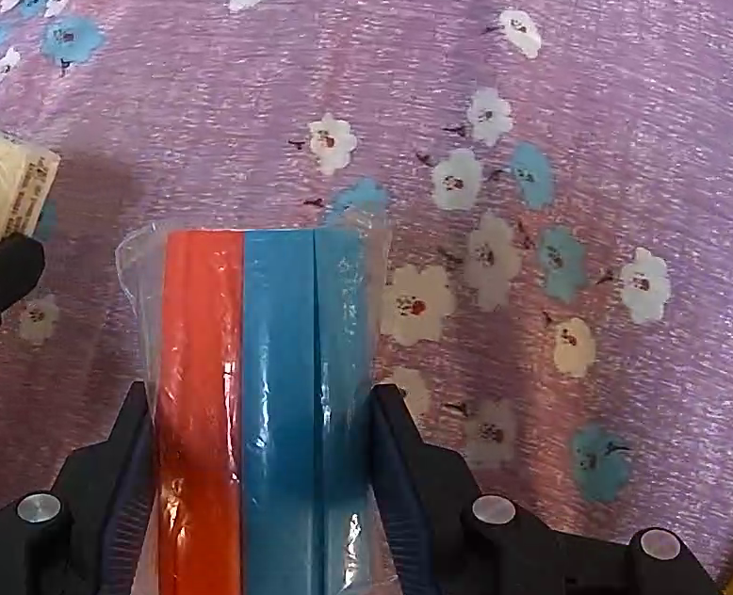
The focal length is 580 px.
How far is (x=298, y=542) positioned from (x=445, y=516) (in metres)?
0.035

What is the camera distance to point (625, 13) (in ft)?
0.603

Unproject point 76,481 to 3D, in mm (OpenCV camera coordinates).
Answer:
(-45, 31, 82)

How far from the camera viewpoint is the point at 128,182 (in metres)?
0.201

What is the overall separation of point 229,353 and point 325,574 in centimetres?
4.9

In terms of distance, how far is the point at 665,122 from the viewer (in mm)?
174

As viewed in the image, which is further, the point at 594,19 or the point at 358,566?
the point at 594,19

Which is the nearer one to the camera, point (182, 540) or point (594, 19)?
point (182, 540)

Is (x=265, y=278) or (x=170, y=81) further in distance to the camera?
(x=170, y=81)

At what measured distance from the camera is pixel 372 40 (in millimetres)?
199

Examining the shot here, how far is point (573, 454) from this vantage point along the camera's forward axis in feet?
0.513

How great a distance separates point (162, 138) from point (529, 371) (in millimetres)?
154

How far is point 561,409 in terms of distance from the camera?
6.30 inches

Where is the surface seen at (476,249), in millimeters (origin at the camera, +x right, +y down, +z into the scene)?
(34, -14, 175)

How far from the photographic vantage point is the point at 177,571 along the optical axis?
0.340 feet

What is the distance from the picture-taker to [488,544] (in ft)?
0.256

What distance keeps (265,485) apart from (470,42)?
0.535 feet

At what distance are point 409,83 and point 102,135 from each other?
123 millimetres

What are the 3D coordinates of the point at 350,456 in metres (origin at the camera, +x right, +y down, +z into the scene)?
(-0.003, 0.031, 0.110)

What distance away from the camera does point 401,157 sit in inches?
7.33

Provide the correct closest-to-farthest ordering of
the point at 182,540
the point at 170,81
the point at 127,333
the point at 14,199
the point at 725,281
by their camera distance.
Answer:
1. the point at 182,540
2. the point at 14,199
3. the point at 725,281
4. the point at 127,333
5. the point at 170,81

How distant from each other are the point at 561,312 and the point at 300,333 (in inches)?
3.56

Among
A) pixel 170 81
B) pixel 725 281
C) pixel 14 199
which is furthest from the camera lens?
pixel 170 81
